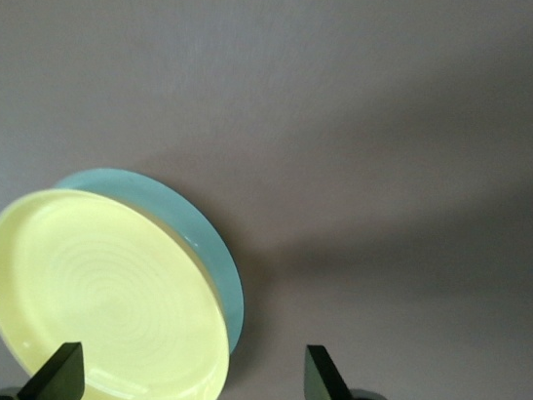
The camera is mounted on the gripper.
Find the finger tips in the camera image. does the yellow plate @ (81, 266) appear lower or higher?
The yellow plate @ (81, 266) is higher in the camera image.

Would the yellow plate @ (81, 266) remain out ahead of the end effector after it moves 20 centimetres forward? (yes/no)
no

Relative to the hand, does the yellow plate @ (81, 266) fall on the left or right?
I'd say left.

